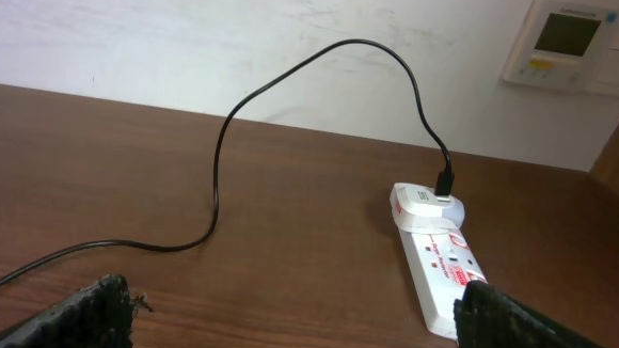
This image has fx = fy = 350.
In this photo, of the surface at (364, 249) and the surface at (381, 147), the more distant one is the surface at (381, 147).
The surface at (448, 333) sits 28.9 cm from the camera.
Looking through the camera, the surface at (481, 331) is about 8.6 cm away.
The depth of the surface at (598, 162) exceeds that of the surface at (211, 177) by 21.5 cm.
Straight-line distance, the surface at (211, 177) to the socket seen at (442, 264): 28.5 cm.
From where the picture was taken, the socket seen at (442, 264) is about 33.1 cm away.
